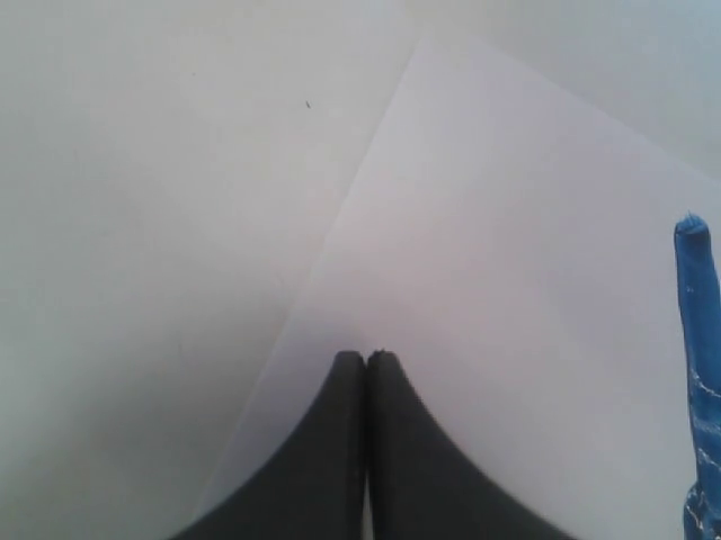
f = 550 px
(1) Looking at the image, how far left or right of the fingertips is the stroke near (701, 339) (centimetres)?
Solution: Right: 10.6 cm.
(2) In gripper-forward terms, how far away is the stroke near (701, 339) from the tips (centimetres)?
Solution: 5.4 cm.
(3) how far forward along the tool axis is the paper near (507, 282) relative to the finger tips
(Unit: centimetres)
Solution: 4.9 cm.
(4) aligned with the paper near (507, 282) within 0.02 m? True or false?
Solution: False.
